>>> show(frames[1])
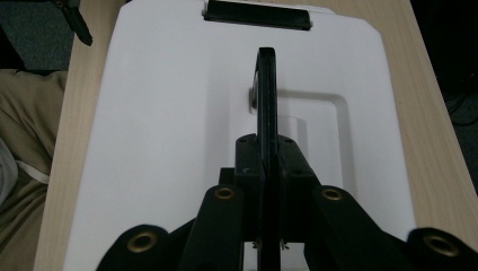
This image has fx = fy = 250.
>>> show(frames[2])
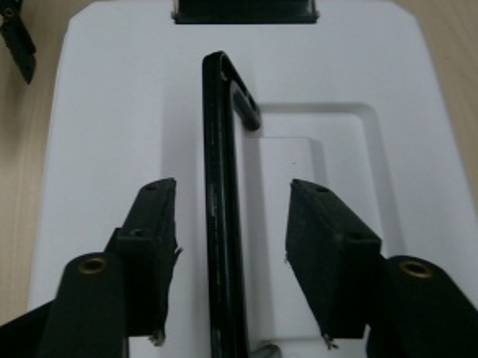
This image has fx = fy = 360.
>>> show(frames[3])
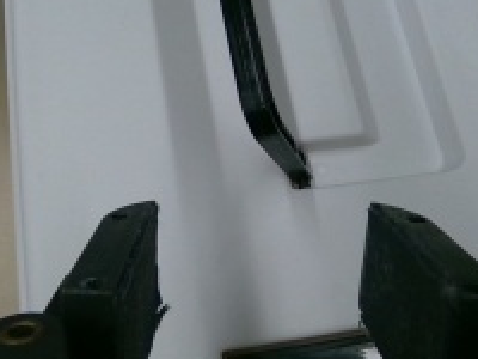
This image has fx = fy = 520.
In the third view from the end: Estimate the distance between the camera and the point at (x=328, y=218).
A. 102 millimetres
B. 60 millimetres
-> B.
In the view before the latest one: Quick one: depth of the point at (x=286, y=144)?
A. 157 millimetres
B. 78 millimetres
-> A.
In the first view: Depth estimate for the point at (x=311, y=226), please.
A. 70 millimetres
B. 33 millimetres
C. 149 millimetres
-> A.
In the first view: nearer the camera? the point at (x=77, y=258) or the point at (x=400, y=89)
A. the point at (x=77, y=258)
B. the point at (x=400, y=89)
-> A.
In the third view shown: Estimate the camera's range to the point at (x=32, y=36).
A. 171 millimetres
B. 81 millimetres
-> A.
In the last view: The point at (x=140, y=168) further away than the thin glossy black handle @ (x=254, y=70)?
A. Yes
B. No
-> A.
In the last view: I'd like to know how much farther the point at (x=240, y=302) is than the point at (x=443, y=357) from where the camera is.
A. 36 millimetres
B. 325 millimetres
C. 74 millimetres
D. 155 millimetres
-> C.
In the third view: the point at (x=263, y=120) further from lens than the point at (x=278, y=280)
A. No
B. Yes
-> A.
